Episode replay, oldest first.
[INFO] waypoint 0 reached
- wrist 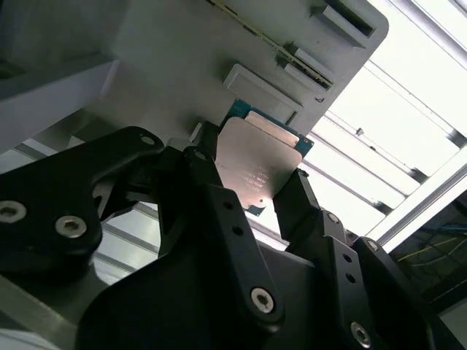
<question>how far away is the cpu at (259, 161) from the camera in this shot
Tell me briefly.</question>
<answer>Maybe 141 mm.</answer>
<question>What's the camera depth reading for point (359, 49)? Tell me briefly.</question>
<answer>Depth: 188 mm.</answer>
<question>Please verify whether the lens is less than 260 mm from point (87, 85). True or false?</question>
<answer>true</answer>
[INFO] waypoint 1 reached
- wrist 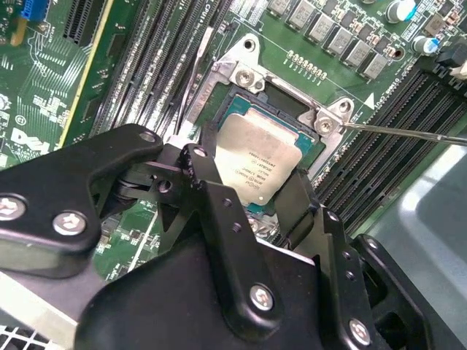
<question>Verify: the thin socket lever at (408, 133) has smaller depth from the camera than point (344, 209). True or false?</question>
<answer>true</answer>
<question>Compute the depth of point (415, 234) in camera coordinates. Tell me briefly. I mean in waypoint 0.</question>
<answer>Point (415, 234) sits about 1277 mm away.</answer>
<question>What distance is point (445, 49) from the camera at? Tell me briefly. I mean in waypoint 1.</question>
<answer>Estimated at 128 mm.</answer>
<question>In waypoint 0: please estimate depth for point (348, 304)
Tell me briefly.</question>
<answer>I'd say 72 mm.</answer>
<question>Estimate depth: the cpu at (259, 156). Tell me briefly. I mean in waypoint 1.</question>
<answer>143 mm or so.</answer>
